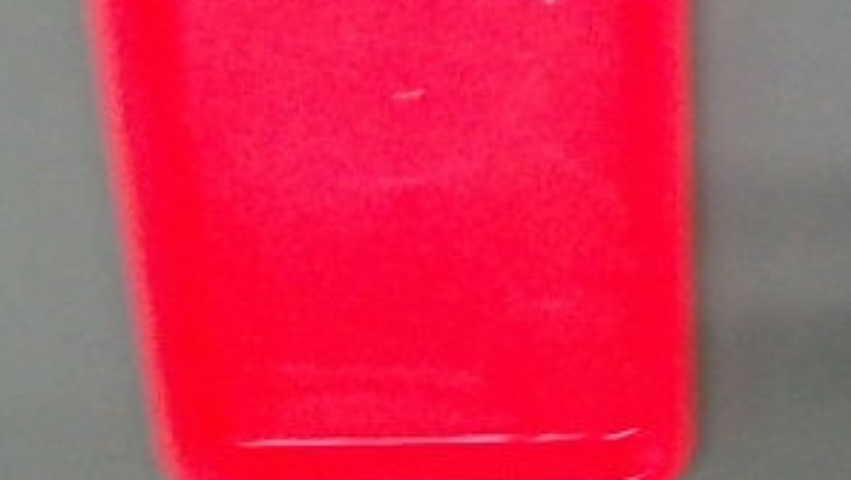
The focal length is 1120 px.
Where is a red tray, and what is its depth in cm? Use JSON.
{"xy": [392, 44], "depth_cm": 53.5}
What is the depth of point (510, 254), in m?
0.563
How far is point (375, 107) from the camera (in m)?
0.544
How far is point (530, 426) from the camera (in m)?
0.588
